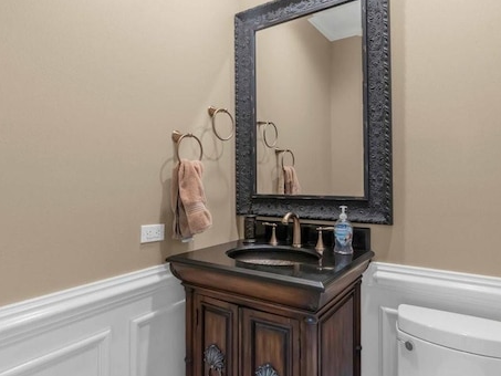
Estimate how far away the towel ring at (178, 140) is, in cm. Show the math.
Endpoints: (173, 146), (203, 146)
Physical size ≈ 14.5 cm
Size in the image = 203 - 173 = 30 px
Focal length ≈ 320 px
Depth = focal length · physical size / size in the image = 320 · 14.5 / 30 = 154.7 cm
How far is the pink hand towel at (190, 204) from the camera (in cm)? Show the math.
Endpoints: (189, 159), (191, 237)
Physical size ≈ 36.8 cm
Size in the image = √((191 - 189)² + (237 - 159)²) = 78 px
Depth = focal length · physical size / size in the image = 320 · 36.8 / 78 = 151.0 cm
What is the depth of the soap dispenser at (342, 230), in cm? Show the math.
Endpoints: (343, 205), (343, 254)
Physical size ≈ 22.6 cm
Size in the image = 254 - 205 = 49 px
Depth = focal length · physical size / size in the image = 320 · 22.6 / 49 = 147.6 cm
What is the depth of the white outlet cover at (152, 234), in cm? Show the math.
Endpoints: (140, 233), (164, 233)
Physical size ≈ 11.1 cm
Size in the image = 164 - 140 = 24 px
Depth = focal length · physical size / size in the image = 320 · 11.1 / 24 = 148.0 cm
